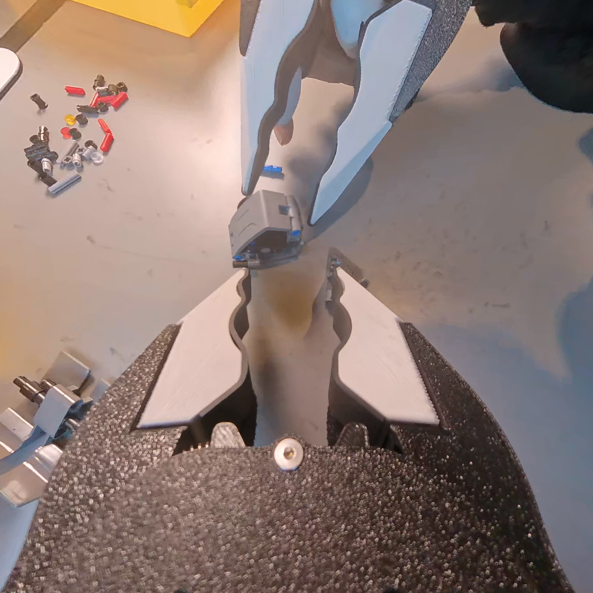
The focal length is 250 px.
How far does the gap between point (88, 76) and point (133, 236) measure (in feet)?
0.59

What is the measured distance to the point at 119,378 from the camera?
0.242 ft

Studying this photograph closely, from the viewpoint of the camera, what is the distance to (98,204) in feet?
0.61

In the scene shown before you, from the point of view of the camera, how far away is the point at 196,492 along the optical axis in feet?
0.15

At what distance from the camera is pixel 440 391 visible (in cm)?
7.0

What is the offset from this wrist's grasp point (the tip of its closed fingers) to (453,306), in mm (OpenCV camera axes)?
(99, 21, 4)

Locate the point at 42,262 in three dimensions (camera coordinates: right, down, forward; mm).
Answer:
(-175, -23, 172)

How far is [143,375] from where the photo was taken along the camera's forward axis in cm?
7.3

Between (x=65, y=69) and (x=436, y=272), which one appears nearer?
(x=436, y=272)

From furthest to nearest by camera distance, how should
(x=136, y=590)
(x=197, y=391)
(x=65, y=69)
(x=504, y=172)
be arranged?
(x=65, y=69) > (x=504, y=172) > (x=197, y=391) > (x=136, y=590)

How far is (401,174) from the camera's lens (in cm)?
18.7

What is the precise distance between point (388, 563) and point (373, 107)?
0.517 ft

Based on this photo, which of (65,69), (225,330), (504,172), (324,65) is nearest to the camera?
(225,330)

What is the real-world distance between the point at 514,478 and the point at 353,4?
0.20 metres

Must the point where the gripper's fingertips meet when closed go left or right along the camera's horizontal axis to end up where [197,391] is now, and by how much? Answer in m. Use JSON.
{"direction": "left", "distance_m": 0.027}

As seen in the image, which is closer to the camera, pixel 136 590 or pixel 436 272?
pixel 136 590

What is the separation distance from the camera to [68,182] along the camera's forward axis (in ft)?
0.62

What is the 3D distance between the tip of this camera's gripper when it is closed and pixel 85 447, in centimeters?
11.8

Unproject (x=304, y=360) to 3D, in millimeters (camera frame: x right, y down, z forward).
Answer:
(5, 38, 149)

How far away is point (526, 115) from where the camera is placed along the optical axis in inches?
7.88

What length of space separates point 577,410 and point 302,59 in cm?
24.6

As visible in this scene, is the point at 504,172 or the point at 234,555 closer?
the point at 234,555

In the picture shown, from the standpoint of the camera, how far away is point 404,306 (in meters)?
0.16

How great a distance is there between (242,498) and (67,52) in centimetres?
38.9

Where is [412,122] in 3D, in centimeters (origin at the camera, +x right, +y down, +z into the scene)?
(9.4, -14.1, 20.2)

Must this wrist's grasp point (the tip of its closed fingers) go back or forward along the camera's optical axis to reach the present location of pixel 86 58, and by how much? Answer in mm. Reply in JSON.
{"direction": "forward", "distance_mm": 80}

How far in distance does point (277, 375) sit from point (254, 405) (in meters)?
0.02
